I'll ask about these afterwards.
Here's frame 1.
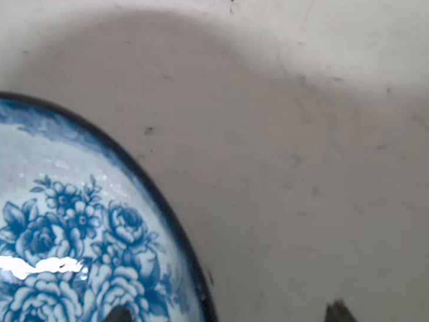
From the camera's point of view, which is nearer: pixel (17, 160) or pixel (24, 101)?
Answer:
Pixel (24, 101).
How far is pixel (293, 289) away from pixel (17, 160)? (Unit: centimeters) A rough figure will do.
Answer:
9 cm.
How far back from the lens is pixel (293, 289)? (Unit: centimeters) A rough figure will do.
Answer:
13 cm.
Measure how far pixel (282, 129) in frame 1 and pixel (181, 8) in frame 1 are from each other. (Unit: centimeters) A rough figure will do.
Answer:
5 cm.
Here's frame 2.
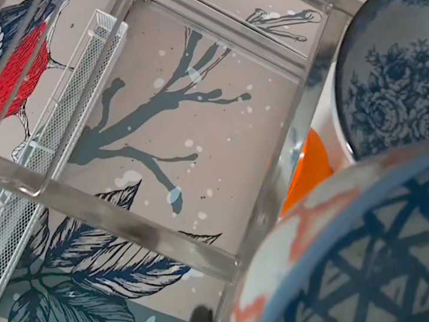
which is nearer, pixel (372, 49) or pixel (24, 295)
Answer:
Pixel (372, 49).
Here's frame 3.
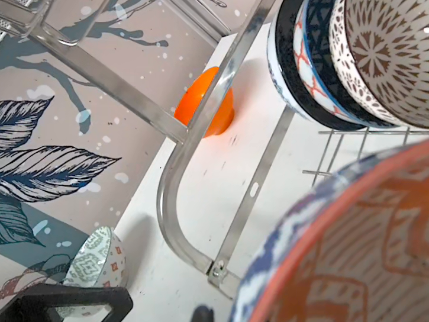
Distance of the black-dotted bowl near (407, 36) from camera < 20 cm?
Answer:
Nope.
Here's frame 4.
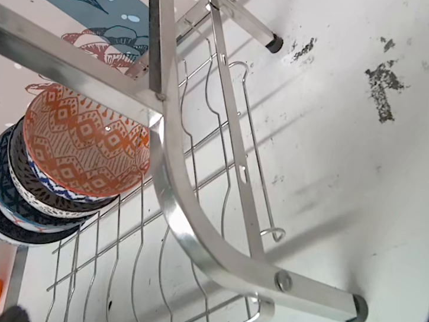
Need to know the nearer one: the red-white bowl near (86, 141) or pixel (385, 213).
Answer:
Pixel (385, 213).
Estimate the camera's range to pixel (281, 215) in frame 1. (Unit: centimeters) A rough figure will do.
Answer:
13 cm.
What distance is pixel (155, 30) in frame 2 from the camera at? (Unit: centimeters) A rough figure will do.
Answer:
70 cm.
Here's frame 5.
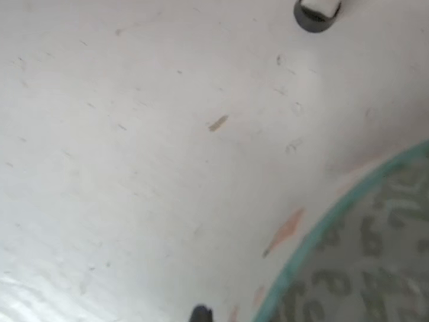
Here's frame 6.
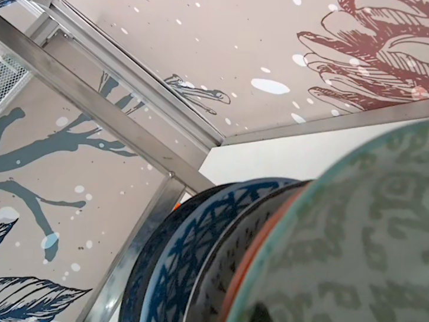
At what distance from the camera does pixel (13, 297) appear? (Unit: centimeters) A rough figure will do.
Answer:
68 cm.
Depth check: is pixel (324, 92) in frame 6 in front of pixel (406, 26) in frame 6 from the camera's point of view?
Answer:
Nope.
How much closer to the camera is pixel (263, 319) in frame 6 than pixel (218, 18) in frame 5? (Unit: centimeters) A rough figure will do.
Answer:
6 cm.
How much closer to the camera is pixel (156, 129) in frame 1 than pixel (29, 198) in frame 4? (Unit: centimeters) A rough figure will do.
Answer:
21 cm.
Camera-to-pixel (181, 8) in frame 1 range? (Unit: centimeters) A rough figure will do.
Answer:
14 cm.
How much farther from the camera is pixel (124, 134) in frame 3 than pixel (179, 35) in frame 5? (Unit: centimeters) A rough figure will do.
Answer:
64 cm.
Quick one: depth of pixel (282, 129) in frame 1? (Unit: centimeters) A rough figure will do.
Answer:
13 cm.
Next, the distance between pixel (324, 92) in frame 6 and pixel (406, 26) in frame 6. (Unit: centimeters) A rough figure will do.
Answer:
15 cm.
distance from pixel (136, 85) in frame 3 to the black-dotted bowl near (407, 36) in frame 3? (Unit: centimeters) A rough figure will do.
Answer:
59 cm.
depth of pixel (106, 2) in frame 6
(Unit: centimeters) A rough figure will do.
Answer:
60 cm.
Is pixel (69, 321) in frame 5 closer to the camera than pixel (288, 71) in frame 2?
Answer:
Yep.
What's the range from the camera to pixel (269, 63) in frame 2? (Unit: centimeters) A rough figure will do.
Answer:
73 cm.
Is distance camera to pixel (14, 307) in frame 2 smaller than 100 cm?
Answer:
Yep.
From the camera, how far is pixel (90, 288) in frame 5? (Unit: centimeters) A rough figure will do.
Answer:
15 cm.
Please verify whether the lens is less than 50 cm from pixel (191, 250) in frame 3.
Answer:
Yep.
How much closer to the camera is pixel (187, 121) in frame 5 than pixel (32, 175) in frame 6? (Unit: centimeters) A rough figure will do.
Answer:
54 cm.
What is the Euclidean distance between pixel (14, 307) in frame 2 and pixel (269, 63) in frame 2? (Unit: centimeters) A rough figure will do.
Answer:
56 cm.
